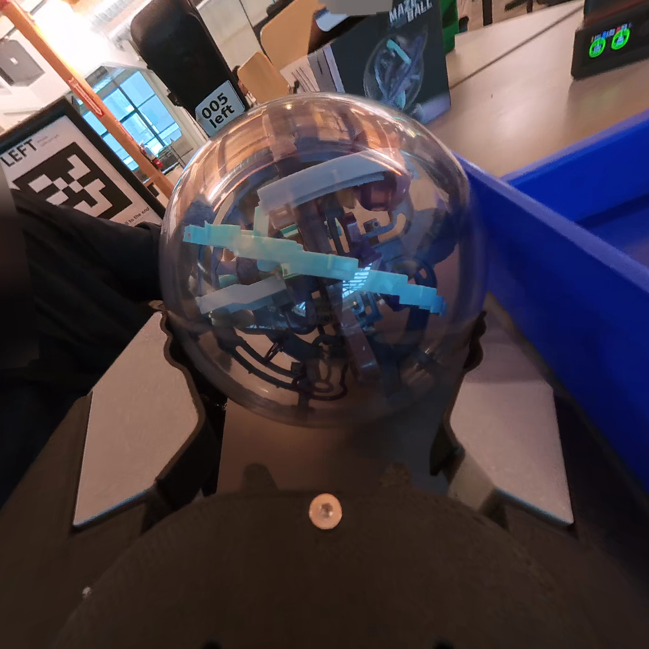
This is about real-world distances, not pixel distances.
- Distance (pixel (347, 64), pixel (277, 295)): 494mm.
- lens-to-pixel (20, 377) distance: 247mm.
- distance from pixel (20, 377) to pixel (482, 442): 363mm.
